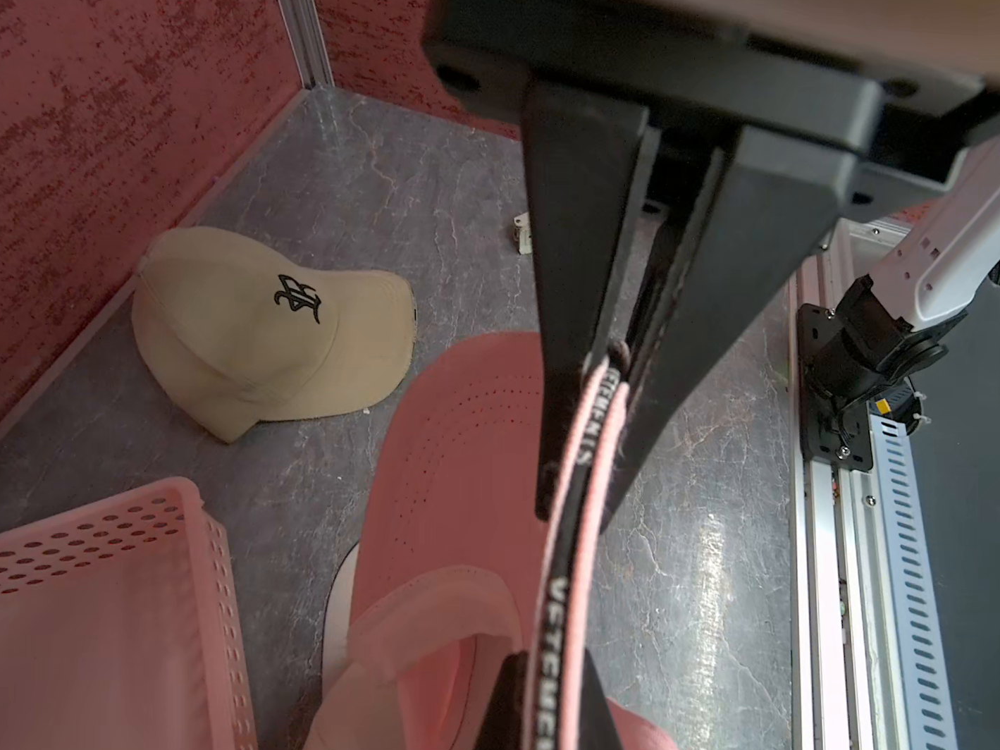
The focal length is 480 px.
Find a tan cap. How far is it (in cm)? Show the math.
Location: (268, 332)
Opposite edges: (244, 433), (288, 260)
Apparent size = sqrt((288 - 244)**2 + (433 - 260)**2) = 179 px
True size ~ 15.5 cm
Depth = focal length * true size / apparent size = 480 * 15.5 / 179 = 41.6 cm
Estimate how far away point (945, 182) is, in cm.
8.9
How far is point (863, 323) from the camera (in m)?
0.424
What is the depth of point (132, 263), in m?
0.528
